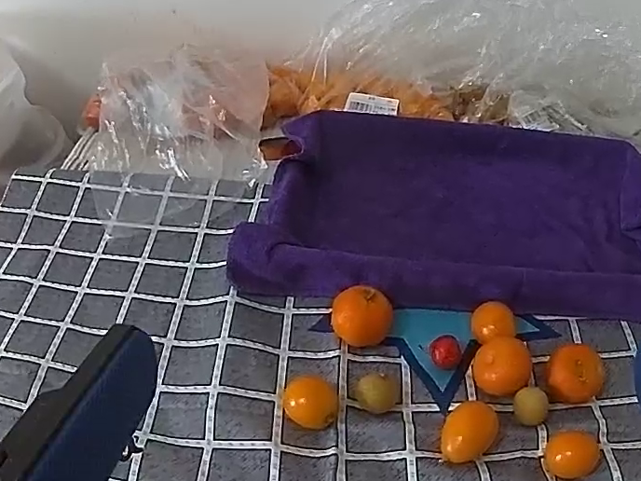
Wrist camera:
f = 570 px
Which lateral direction should the purple towel at 444,215 be displaced in so that it is horizontally centred in the frame, the camera remaining stationary? left
Is the large orange at 501,363 small enough across to fit between gripper fingers set to 100 mm? (Y/N) Y.
Would carrying the large orange at 501,363 to the purple towel at 444,215 move it farther from the camera or closer to the camera? farther
what sideways direction should the large orange at 501,363 move in to be centred in the image horizontally? left
From the large orange at 501,363, in which camera directions and by how much does the small red fruit at 444,350 lie? Left/right, up/down, forward/back please. (Unit: millimetres) Use signs: + is right and up and forward. (-35, 3, 22)
The direction from the large orange at 501,363 to the purple towel at 444,215 in the image: down or up? up
